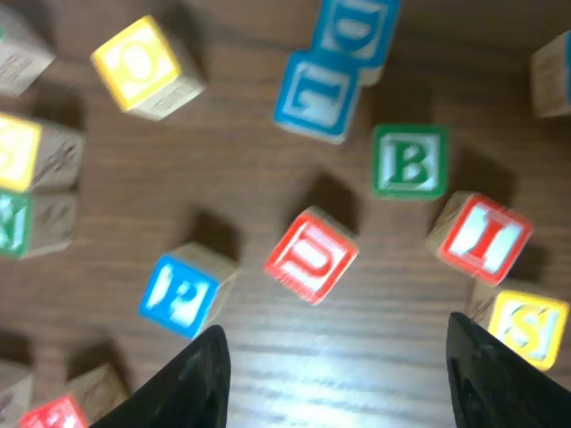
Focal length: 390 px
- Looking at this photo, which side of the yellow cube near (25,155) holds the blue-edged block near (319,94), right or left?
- right
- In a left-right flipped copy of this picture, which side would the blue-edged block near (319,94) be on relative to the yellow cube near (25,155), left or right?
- left
